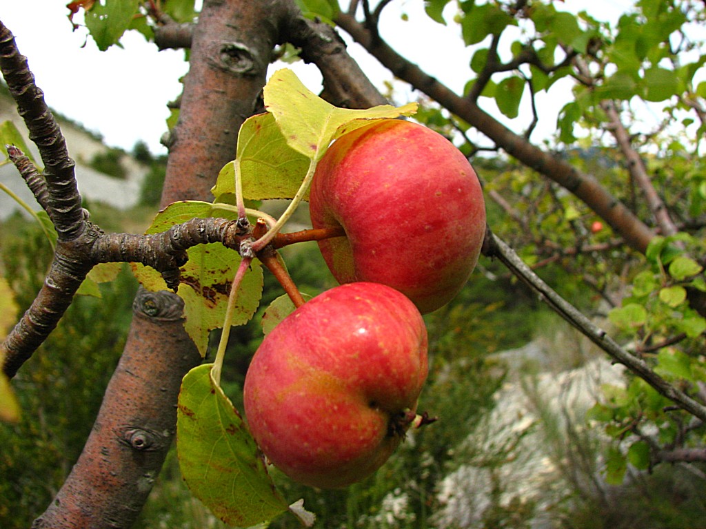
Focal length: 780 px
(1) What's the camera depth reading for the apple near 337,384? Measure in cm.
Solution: 21.7
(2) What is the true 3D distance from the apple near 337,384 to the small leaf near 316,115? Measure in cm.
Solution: 8.5
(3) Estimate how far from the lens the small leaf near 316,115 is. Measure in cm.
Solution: 24.5
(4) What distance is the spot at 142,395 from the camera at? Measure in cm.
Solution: 32.7
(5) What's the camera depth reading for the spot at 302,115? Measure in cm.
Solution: 24.4
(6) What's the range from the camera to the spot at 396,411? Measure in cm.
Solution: 23.1
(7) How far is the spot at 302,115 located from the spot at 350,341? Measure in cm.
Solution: 7.4
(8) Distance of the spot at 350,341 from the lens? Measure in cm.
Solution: 21.8
